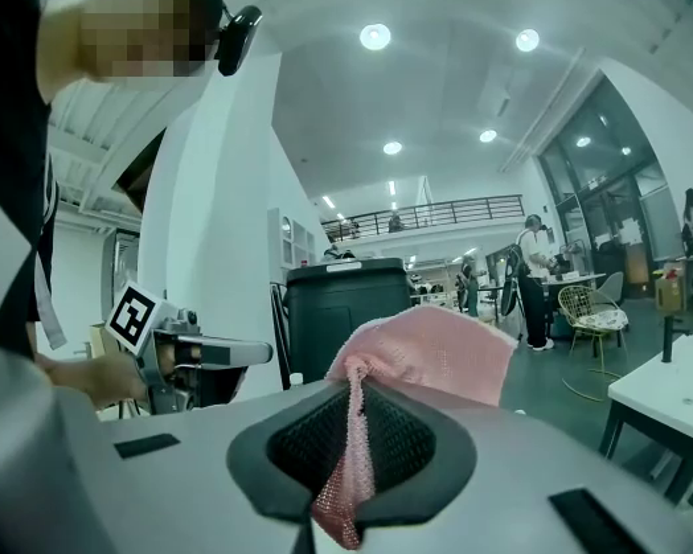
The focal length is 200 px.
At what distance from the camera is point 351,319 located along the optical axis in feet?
2.508

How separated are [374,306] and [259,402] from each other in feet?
2.354

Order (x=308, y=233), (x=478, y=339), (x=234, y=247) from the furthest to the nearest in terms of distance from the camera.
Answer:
(x=308, y=233), (x=234, y=247), (x=478, y=339)

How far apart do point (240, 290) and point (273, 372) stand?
281 millimetres

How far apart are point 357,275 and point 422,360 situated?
2.234 ft

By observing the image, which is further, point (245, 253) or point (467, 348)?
point (245, 253)

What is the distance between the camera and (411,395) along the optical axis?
78mm

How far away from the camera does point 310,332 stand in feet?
2.542

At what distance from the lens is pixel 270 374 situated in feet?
1.897

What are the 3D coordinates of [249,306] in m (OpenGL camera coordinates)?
(-0.288, -0.085, -0.560)

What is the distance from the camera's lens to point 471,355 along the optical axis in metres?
0.099

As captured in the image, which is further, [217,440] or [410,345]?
[410,345]

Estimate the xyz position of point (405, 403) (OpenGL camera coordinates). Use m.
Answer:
(0.023, -0.052, -0.070)

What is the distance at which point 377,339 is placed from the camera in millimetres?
110

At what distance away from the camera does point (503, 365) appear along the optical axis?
93 mm

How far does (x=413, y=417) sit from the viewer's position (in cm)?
6.1

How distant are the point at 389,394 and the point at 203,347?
0.603 feet

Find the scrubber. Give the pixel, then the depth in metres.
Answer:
[437, 344], 0.104 metres
